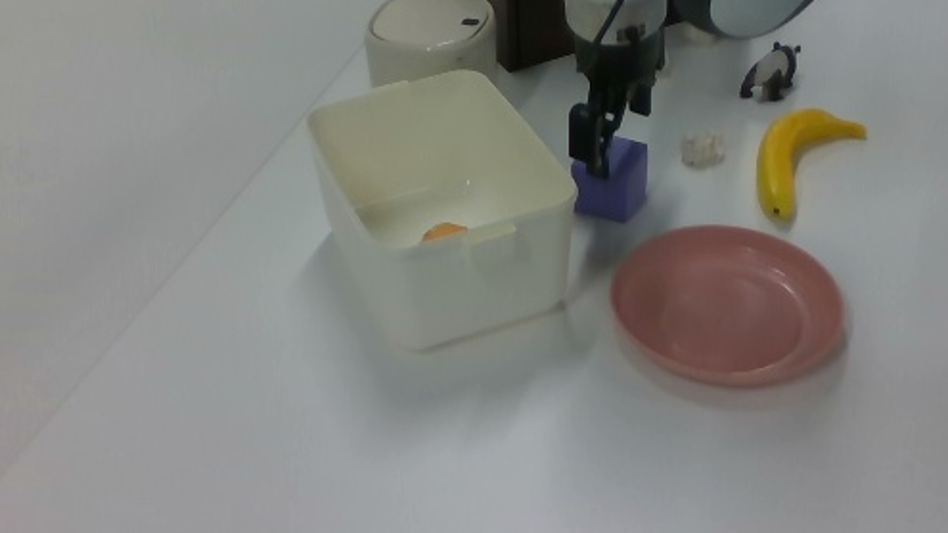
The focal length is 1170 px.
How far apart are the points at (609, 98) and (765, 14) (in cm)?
22.0
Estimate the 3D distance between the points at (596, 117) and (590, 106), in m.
0.01
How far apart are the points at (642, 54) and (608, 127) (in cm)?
8.6
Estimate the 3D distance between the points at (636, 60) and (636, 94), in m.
0.14
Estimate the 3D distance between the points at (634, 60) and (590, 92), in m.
0.06
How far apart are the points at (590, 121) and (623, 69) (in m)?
0.05
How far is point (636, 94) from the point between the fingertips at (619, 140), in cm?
4.9
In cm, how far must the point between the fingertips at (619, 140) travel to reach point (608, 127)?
7.6
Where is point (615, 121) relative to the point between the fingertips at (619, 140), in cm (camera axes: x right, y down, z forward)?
-1.5, -1.5, -7.7
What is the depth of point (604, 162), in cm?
109.6
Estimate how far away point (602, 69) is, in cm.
102.4
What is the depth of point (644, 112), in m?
1.16
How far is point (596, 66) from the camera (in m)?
1.02
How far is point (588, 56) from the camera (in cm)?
102.2
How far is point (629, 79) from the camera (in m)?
1.03
